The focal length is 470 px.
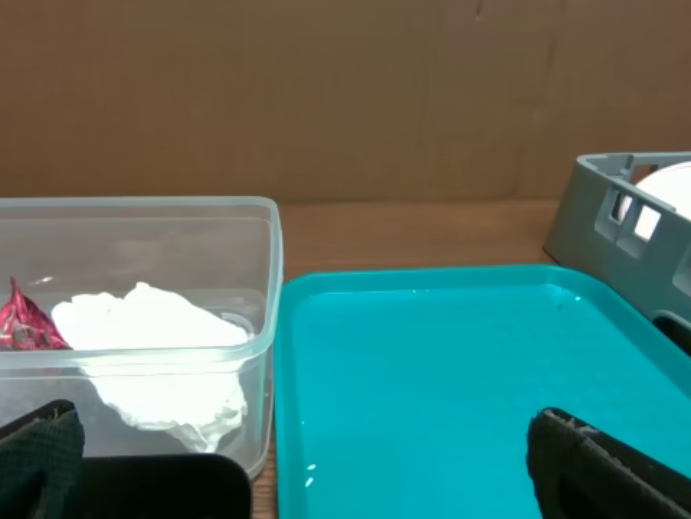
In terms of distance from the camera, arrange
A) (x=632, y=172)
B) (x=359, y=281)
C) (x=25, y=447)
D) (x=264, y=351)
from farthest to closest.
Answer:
(x=632, y=172) → (x=359, y=281) → (x=264, y=351) → (x=25, y=447)

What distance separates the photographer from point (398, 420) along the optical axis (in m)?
0.31

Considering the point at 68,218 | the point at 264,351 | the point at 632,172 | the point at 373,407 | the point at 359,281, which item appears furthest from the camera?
the point at 632,172

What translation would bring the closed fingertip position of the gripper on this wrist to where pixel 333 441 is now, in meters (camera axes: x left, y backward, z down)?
(0.000, -0.196, 0.080)

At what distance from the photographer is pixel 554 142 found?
63.0 cm

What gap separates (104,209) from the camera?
34.4cm

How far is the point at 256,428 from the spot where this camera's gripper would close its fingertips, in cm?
17.8

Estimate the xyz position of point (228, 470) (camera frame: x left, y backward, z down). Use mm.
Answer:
(58, -224, 103)

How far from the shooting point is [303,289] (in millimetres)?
422

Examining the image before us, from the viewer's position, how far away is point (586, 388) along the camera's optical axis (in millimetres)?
347

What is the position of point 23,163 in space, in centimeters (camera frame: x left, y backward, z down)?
(40.7, -55.8, -12.1)

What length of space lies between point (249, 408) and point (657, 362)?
0.31 m

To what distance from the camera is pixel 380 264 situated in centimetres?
49.0

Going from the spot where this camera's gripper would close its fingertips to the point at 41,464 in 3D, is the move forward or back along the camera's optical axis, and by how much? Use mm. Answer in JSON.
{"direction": "back", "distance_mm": 18}

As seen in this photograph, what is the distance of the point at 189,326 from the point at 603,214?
0.39 m

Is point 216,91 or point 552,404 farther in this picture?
point 216,91

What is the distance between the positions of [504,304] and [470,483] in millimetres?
196

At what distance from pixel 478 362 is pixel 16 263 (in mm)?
373

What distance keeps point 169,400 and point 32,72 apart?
1.580 ft

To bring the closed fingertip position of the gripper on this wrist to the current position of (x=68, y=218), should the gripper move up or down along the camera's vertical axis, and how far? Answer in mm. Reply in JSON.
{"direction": "up", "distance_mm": 66}

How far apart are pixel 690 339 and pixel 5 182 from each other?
74.2 centimetres

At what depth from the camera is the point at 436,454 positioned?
28.9 cm

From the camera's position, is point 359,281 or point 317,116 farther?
point 317,116

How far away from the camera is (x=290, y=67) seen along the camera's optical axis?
539 mm

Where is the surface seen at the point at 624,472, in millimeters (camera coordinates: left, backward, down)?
(-41, -71, 31)

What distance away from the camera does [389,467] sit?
278 millimetres
